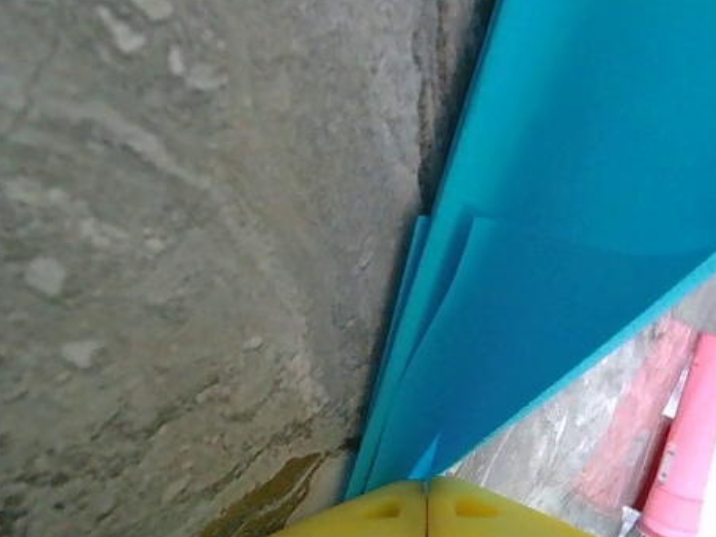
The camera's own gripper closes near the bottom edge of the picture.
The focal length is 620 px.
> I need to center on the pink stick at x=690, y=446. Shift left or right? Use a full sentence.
In the photo, the pink stick at x=690, y=446 is found to the right of the gripper.
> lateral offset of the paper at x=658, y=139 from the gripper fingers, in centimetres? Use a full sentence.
Compared with the fingertips, the paper at x=658, y=139 sits off to the side by 2.5 centimetres right.
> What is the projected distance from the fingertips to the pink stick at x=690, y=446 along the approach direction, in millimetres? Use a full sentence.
Counting only the direction the gripper points, the pink stick at x=690, y=446 is ahead of the jaw tips by 231 millimetres.
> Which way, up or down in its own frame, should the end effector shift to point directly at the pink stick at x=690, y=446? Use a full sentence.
In the gripper's own frame, the vertical direction toward the pink stick at x=690, y=446 is down.
